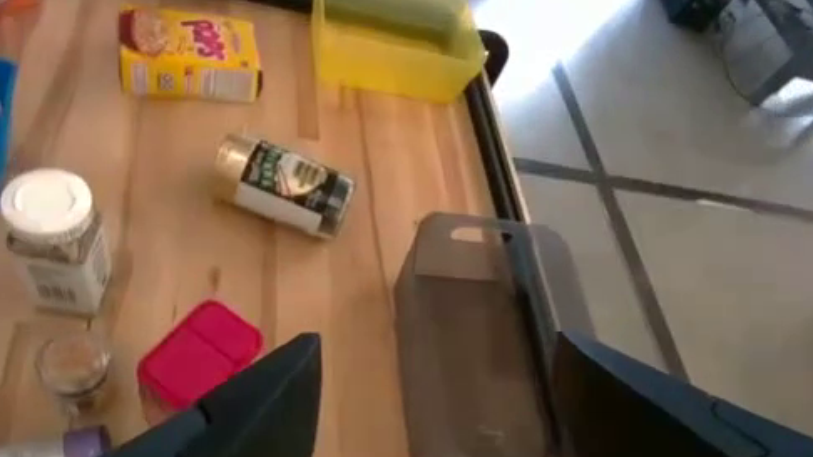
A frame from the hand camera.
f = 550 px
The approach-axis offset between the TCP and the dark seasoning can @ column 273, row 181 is 0.33 m.
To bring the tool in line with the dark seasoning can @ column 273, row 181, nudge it left.
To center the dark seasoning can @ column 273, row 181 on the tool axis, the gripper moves 0.11 m left and 0.03 m down.
